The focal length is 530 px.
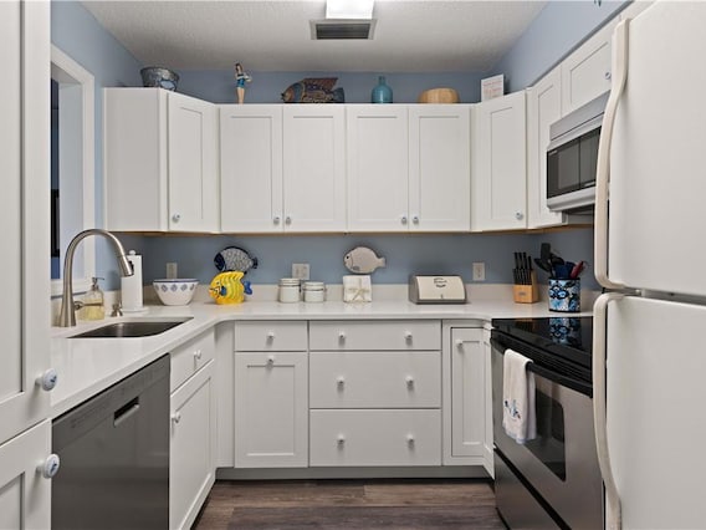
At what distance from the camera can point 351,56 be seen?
3.19m

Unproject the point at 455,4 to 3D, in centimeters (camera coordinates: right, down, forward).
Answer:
(50, -127, 258)

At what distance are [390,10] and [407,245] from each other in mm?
1402

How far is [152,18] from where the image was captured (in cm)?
269

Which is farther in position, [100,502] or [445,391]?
[445,391]

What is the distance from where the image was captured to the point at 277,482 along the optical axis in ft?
9.13

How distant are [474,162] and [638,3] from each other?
2060 mm

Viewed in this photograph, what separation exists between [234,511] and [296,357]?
2.53ft

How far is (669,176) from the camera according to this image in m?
0.86

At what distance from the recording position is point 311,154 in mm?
3094

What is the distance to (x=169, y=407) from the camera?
1.86 meters

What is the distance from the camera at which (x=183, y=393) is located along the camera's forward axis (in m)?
2.05

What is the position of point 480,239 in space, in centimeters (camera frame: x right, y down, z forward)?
(83, -17, 344)

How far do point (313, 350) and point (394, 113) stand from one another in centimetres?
145

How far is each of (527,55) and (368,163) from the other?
1037 mm

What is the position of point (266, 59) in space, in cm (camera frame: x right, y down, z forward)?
(-53, -126, 322)

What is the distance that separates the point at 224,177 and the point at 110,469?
6.73ft

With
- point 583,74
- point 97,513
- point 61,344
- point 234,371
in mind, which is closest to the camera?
point 97,513

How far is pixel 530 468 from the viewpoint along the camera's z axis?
194cm

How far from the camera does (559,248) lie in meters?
2.99

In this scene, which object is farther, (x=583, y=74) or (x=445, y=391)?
(x=445, y=391)

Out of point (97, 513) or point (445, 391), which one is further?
point (445, 391)

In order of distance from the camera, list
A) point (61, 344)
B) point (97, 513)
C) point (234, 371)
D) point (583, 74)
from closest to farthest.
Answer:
point (97, 513) → point (61, 344) → point (583, 74) → point (234, 371)
